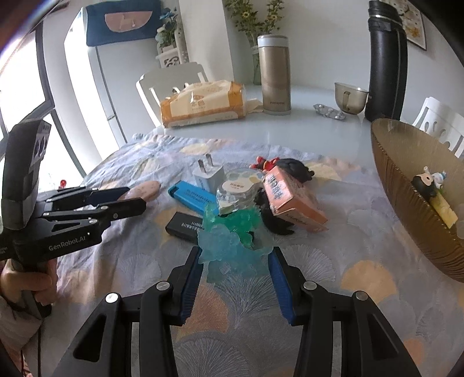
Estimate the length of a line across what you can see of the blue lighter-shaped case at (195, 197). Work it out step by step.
True size ≈ 2.6 cm
Endpoints: (189, 208), (201, 188)
Size in the image = sqrt((201 - 189)^2 + (208 - 188)^2) = 23 px
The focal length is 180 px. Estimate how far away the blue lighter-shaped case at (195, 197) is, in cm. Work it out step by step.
Distance = focal length * true size / size in the image = 180 * 2.6 / 23 = 20.3 cm
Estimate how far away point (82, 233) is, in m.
0.094
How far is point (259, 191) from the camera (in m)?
0.164
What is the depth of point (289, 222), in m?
0.147
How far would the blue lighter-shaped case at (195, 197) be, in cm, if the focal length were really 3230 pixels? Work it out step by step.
Distance = focal length * true size / size in the image = 3230 * 2.6 / 23 = 365.1 cm
